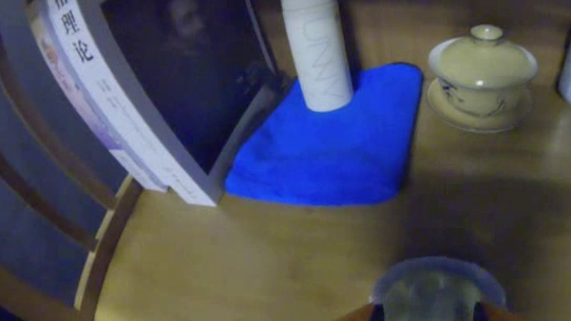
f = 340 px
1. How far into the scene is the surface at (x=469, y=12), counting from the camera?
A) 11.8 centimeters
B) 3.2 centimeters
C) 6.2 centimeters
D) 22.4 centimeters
D)
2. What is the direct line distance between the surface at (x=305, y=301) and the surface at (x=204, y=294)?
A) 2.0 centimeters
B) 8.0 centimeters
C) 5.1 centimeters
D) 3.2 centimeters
B)
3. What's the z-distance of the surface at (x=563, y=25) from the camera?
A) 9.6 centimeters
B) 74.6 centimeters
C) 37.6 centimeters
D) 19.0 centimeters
D)
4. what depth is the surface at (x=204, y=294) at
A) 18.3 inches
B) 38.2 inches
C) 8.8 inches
C)
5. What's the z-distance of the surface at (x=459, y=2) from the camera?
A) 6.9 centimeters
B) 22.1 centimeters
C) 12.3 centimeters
B)
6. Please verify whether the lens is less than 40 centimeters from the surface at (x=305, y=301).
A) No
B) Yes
B)
